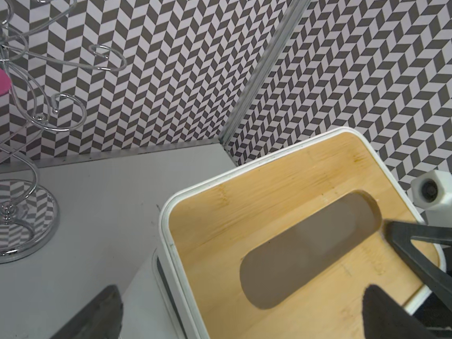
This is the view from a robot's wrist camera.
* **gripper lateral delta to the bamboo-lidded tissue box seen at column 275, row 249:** 3.0cm right
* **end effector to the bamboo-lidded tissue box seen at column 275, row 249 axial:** 5.5cm
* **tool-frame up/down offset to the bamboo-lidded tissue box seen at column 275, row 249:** 4.3cm down
